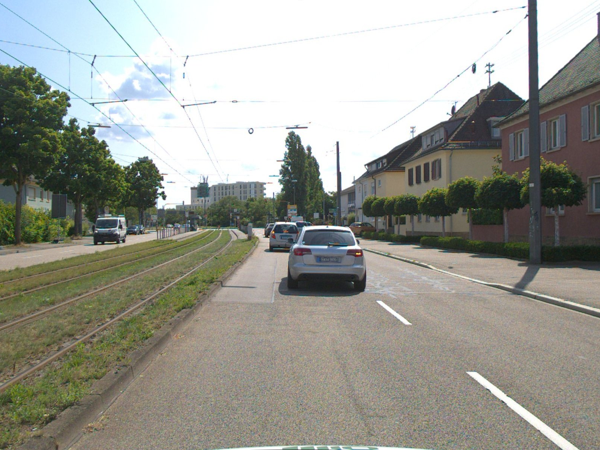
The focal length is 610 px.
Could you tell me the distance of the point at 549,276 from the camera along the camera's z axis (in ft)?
57.0

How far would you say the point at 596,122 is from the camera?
82.6 ft

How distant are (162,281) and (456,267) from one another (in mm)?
10342

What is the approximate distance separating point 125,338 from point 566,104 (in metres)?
25.1

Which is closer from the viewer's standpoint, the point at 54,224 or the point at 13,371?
the point at 13,371

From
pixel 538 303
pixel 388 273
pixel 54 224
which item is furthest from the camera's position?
pixel 54 224

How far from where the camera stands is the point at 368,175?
7226 cm

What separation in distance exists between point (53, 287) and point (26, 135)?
29081 millimetres

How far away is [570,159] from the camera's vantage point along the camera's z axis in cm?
2697

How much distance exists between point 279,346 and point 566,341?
386 centimetres

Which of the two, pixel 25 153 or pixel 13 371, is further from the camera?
pixel 25 153

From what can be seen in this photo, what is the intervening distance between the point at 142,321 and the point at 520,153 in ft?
90.6

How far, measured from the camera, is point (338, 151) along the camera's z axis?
72530 millimetres

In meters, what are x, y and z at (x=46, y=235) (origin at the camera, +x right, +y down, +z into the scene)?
(-23.27, 0.92, 55.45)

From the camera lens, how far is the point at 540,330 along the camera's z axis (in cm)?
892

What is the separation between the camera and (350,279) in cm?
1338

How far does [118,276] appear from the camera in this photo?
17136mm

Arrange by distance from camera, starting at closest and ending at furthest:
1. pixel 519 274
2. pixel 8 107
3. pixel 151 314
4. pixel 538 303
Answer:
pixel 151 314 < pixel 538 303 < pixel 519 274 < pixel 8 107

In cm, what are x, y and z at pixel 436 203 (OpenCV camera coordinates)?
(837, -126, 3724)

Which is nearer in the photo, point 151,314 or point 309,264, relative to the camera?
point 151,314

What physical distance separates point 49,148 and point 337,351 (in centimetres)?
4132

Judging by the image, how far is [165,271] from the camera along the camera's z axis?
62.8ft

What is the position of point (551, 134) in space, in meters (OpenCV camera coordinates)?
(12.02, -4.14, 29.00)
